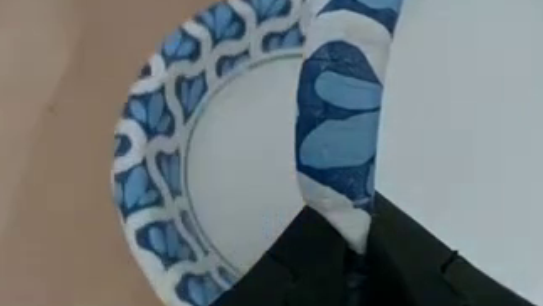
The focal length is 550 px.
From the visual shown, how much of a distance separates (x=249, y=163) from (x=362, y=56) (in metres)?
0.196

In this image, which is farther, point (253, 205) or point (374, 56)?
point (253, 205)

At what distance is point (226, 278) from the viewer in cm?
24.9

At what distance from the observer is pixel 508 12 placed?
152 millimetres

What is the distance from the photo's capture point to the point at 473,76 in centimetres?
15.1

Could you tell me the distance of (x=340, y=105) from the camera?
8.2 cm

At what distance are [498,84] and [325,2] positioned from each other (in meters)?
0.093

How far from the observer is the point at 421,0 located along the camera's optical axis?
14.0 centimetres

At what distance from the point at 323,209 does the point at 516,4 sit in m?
0.107

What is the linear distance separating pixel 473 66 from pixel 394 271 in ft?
0.324

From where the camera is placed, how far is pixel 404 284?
0.067 m

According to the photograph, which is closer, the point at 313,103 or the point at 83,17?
the point at 313,103

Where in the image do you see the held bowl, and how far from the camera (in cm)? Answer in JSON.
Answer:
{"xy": [542, 74], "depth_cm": 16.1}

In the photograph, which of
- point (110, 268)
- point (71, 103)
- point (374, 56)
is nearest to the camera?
point (374, 56)

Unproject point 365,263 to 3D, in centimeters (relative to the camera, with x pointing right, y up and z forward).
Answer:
(1.4, -1.6, 8.1)

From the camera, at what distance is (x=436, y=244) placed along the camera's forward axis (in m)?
0.078

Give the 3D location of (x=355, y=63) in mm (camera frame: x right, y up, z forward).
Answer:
(13, 14, 81)

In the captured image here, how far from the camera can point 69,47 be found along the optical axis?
30.4 cm
